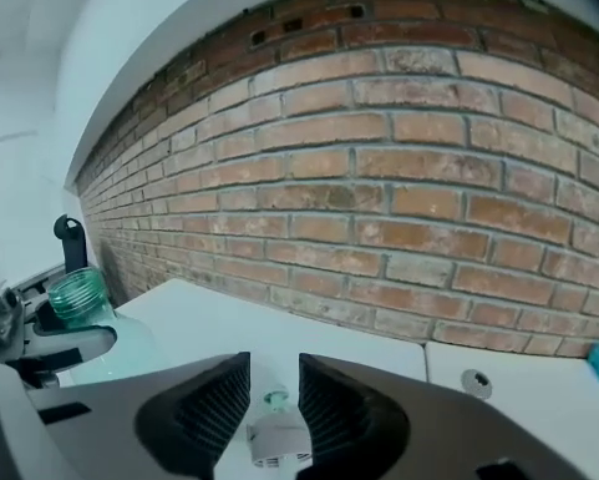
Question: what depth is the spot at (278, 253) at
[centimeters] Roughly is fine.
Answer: 41

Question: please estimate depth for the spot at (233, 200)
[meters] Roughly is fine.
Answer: 0.42

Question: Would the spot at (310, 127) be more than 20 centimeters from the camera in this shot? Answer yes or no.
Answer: Yes.

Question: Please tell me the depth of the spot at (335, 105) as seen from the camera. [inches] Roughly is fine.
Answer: 11

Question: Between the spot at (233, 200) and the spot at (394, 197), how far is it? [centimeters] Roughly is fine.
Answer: 33

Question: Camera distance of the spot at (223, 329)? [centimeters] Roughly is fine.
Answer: 38

